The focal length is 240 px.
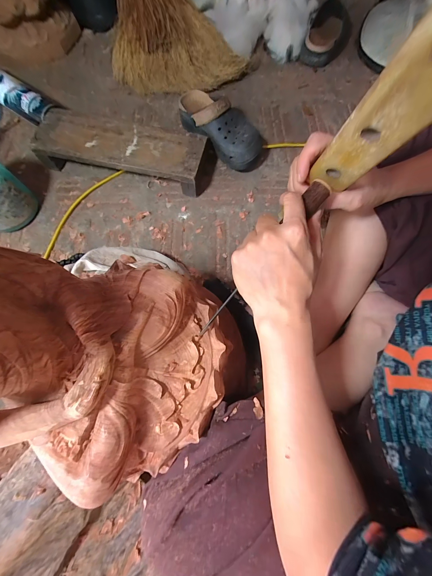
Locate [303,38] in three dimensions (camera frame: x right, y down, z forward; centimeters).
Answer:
(22.0, -62.5, 58.9)

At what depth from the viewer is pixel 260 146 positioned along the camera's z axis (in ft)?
1.567

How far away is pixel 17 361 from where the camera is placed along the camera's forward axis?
0.168m

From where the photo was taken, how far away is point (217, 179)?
0.510 metres

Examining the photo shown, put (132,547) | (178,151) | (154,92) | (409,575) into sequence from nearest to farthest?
1. (409,575)
2. (132,547)
3. (178,151)
4. (154,92)

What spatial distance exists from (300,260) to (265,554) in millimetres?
249

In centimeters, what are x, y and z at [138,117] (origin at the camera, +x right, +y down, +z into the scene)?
(-17.8, -39.4, 54.3)

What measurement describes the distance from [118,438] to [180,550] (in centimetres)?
10.7

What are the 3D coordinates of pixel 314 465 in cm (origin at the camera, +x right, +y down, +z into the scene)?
(7.6, 13.7, 18.2)

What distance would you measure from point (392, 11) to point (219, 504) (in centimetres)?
107.1

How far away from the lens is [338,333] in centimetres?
34.0

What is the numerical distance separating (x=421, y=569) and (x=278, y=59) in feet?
2.843

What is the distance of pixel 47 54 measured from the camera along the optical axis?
57.4 cm

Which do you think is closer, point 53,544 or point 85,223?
point 53,544

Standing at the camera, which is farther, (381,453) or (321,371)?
(321,371)

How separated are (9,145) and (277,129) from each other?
0.599m

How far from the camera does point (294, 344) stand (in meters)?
0.206

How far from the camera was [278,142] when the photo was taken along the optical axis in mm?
535

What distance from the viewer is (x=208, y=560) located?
19.6 cm

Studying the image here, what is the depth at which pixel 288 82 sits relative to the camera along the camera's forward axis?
1.935ft

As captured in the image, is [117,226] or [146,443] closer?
[146,443]

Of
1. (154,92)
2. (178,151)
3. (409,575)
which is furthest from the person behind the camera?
(154,92)

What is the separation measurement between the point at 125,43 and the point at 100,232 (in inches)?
17.20
